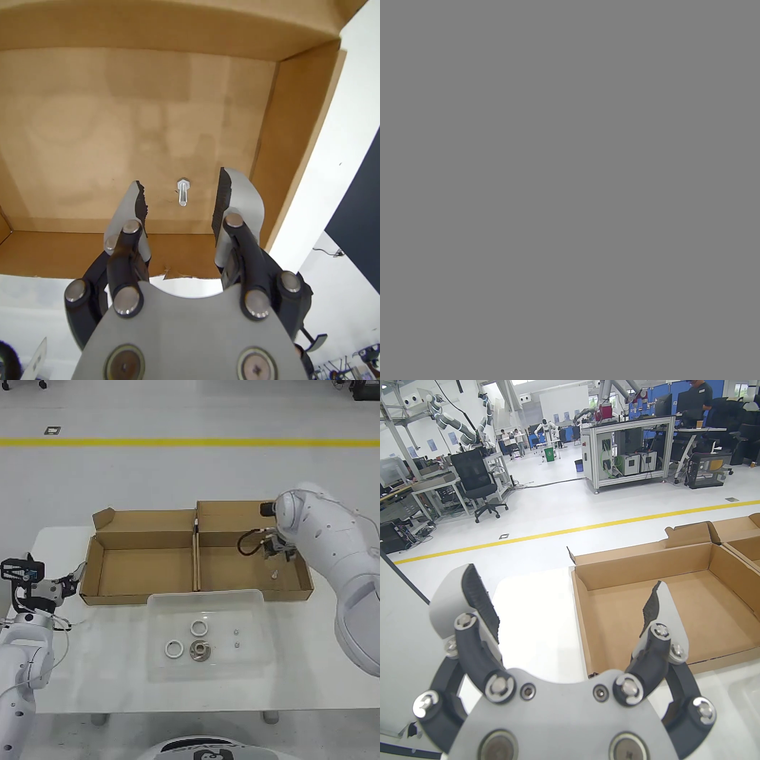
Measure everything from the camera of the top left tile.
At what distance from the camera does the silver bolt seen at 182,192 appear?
0.179 m

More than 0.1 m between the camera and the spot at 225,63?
yes

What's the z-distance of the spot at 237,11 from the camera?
0.075 m

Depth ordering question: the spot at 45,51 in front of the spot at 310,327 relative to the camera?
yes

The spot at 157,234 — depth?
0.235 m

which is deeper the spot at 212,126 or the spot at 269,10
the spot at 212,126

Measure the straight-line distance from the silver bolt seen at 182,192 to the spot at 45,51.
0.164 m

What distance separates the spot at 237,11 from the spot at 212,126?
0.092 m

